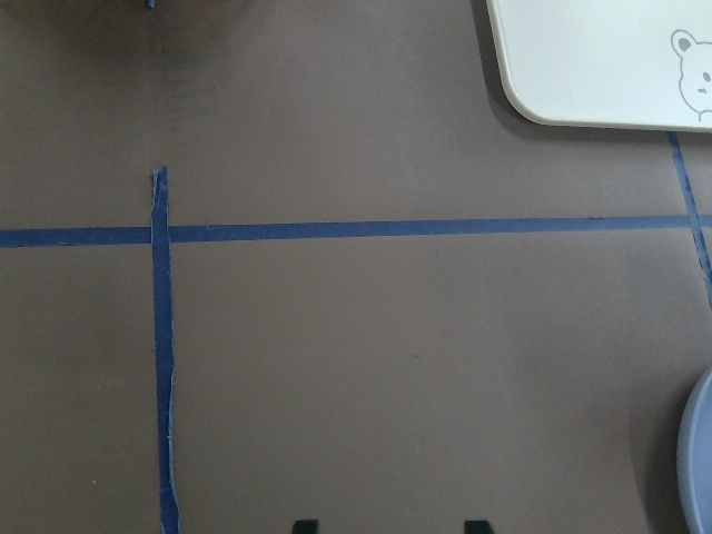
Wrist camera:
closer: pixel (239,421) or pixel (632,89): pixel (239,421)
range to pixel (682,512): 35 centimeters
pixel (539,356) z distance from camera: 34 centimeters
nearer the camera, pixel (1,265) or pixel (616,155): pixel (1,265)
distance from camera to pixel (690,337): 38 centimeters
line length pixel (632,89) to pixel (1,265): 45 centimeters
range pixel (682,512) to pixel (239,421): 30 centimeters
